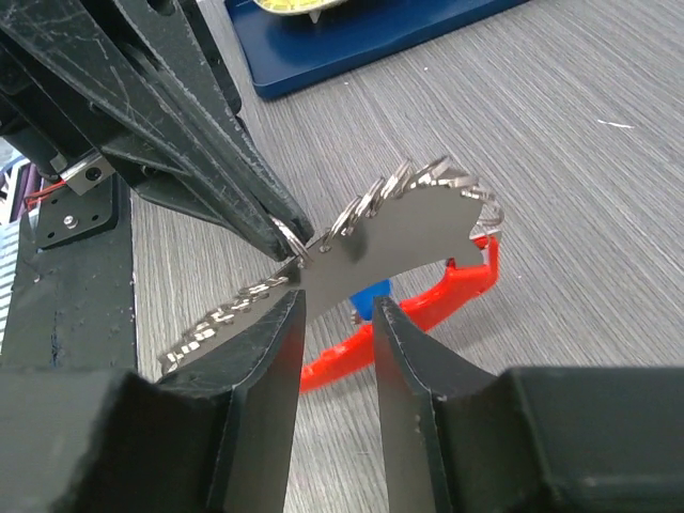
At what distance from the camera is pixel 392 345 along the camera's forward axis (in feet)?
0.318

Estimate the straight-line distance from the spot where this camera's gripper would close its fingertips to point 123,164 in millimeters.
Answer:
97

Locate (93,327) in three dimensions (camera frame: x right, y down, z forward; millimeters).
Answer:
(-179, 51, 297)

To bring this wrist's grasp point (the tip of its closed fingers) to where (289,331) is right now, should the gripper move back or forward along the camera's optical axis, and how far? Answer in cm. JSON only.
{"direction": "back", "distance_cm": 3.9}

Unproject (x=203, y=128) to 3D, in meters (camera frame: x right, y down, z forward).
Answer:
(-0.042, -0.038, 0.124)

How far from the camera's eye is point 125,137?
14.8cm

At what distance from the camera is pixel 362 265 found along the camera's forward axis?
152 millimetres

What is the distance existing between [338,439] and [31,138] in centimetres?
31.9

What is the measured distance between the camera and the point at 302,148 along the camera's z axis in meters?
0.351

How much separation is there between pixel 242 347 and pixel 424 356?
41mm

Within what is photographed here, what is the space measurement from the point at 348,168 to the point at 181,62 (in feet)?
0.699

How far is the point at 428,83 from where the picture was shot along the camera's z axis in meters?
0.361

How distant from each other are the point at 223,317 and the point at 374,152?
0.728 ft

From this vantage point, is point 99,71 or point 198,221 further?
point 198,221

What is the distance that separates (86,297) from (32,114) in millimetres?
204

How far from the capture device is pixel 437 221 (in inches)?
5.81

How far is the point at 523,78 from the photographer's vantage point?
0.342 meters

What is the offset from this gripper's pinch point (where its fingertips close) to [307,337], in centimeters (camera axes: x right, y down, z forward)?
(-2.0, 3.3, 11.3)

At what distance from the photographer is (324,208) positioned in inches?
12.28

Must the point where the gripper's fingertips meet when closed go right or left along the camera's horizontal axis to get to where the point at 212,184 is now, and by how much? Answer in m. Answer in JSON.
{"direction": "left", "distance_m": 0.037}

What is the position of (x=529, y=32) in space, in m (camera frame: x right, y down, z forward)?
(0.166, -0.200, 0.370)

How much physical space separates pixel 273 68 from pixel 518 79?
228 mm

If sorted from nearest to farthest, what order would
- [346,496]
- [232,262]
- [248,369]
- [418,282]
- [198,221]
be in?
[248,369] → [346,496] → [418,282] → [232,262] → [198,221]

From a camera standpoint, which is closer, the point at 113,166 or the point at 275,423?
the point at 275,423

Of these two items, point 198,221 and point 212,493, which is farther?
point 198,221

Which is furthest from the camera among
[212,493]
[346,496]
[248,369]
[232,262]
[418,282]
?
[232,262]

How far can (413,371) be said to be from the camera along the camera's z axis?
81 mm
